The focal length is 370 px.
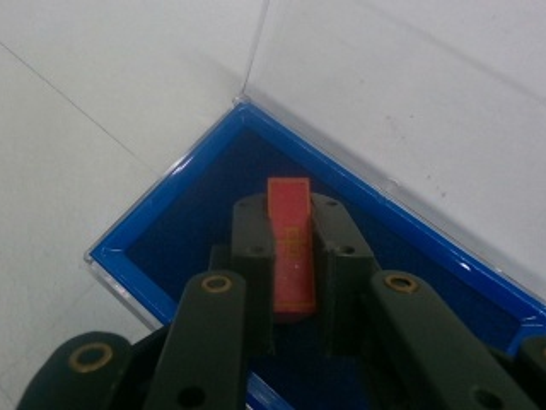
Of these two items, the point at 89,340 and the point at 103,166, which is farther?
the point at 103,166

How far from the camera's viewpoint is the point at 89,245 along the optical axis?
0.462 ft

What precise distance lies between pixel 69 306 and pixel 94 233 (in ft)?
0.094

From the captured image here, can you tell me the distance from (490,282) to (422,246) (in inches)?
0.92

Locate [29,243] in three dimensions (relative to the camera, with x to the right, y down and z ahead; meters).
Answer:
(-0.096, 0.015, 0.140)

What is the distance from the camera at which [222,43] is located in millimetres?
180

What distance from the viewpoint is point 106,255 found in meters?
0.124

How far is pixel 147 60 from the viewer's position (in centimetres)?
17.4

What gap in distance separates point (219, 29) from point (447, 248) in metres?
0.144

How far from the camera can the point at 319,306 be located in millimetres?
83

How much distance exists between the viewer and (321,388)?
0.113m

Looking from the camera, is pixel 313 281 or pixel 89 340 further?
pixel 313 281

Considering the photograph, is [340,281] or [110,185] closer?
[340,281]

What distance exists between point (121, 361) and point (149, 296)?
6.7cm

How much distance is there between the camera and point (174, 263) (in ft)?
0.407

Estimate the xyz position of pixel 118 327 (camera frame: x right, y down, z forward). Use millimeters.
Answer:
(-56, 44, 131)

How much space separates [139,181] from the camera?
5.96 inches

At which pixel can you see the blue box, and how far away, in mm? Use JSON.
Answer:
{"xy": [181, 205], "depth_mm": 132}
